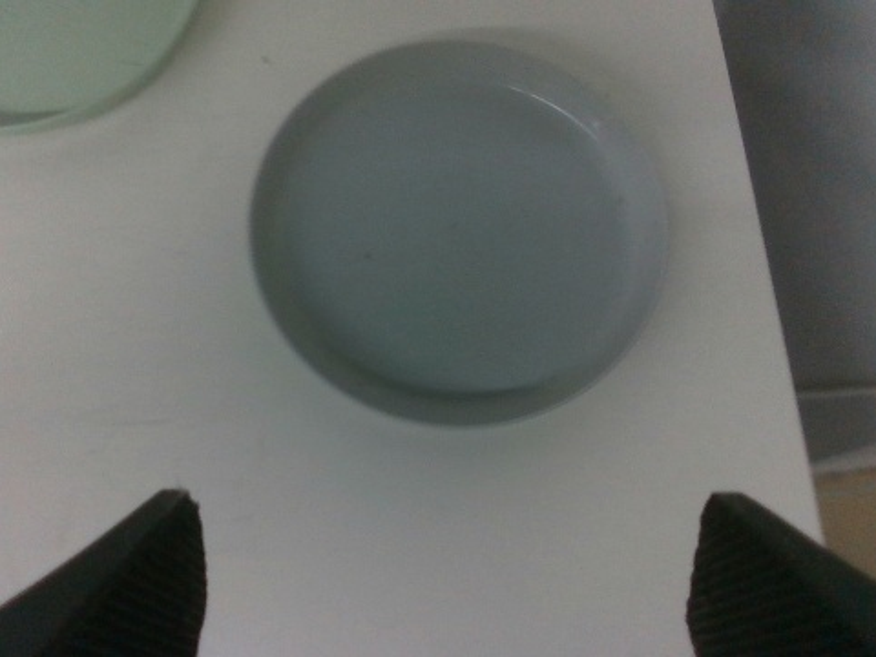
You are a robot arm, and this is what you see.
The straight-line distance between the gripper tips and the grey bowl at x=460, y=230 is 284 mm.
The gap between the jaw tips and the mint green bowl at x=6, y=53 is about 395 mm.
